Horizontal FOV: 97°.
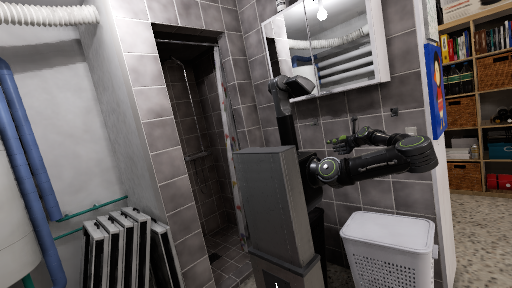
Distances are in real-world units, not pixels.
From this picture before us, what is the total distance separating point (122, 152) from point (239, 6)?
1.570 m

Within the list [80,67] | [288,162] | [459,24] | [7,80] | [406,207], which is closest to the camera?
[288,162]

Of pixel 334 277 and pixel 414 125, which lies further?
pixel 334 277

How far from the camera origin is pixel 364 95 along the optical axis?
1.417 metres

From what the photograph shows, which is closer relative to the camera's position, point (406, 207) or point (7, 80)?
point (406, 207)

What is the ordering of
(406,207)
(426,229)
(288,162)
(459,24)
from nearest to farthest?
(288,162)
(426,229)
(406,207)
(459,24)

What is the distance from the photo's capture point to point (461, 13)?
7.429ft

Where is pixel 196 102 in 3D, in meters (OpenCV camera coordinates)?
(-0.702, -0.490, 2.700)

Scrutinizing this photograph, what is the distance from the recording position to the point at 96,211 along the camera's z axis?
2.005m

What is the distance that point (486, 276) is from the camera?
150.0 cm

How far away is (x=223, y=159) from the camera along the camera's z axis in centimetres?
266.5

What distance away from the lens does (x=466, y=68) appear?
2.332 meters

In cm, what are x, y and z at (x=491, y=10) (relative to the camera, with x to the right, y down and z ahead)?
(216.4, -122.7, 210.3)

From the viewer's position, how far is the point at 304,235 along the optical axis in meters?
0.743

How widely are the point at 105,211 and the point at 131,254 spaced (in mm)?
824

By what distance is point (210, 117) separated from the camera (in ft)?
8.703

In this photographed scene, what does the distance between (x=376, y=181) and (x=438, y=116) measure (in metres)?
0.507

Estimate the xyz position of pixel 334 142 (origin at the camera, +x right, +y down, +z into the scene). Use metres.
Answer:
(0.379, -0.007, 1.105)

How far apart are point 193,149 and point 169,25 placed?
4.586ft

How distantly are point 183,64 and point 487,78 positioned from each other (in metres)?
3.115

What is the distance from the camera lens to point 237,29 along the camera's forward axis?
196.3 cm

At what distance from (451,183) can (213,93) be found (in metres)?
2.920

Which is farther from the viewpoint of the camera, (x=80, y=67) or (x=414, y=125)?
(x=80, y=67)
